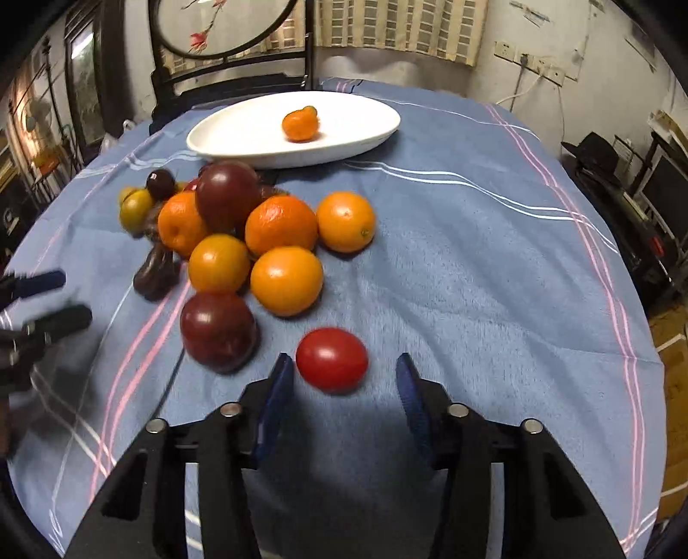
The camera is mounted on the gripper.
Can you tell how far the dark red plum @ (218, 330) is from the camera?
About 101 mm.

Let me check the distance from the dark red plum @ (218, 330) to the point at (527, 459).
It's about 120 mm.

From the camera, how far is the red cherry tomato @ (332, 359)?
That's 103 mm.

How far from the camera would you say the point at (154, 112) is?
The point at (154, 112) sits about 353 mm away.

For this image, determine the depth of the point at (219, 106).
Approximately 404 mm.

From the camera's viewpoint, is the point at (527, 459) closer in than the point at (190, 396)? Reply YES or NO.
YES.

